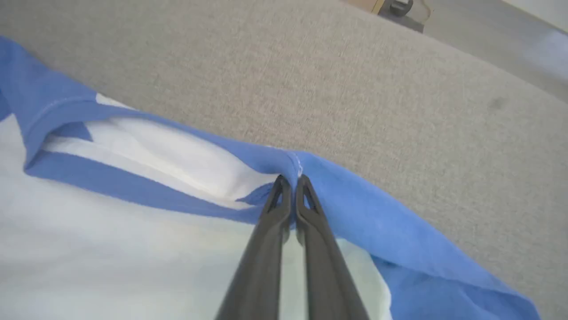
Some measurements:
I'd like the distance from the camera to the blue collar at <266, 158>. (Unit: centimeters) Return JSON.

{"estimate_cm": 12.0}

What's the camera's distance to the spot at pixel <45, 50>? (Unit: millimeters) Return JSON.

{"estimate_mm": 147}

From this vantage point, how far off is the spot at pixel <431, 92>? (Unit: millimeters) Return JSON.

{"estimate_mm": 180}

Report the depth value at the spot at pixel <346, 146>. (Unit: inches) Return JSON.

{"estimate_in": 6.1}

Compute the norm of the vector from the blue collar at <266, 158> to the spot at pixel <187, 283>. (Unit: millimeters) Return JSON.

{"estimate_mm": 79}

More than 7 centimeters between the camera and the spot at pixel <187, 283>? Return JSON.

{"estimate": true}

